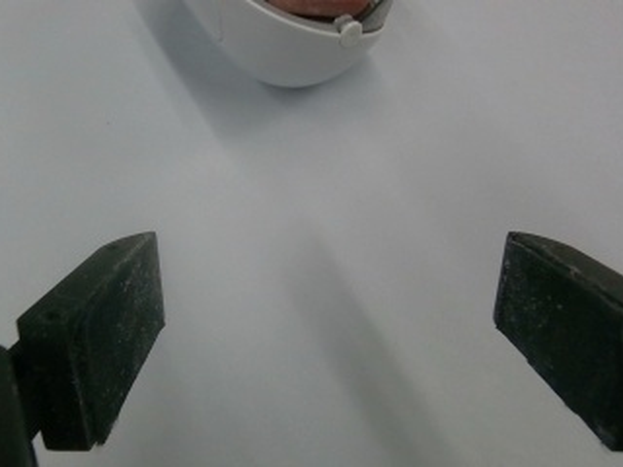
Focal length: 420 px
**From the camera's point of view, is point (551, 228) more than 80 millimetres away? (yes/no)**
yes

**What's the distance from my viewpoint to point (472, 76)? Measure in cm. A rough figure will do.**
21 centimetres

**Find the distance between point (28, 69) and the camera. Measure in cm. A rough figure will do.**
21 centimetres

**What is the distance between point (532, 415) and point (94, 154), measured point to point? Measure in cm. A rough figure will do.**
21 centimetres

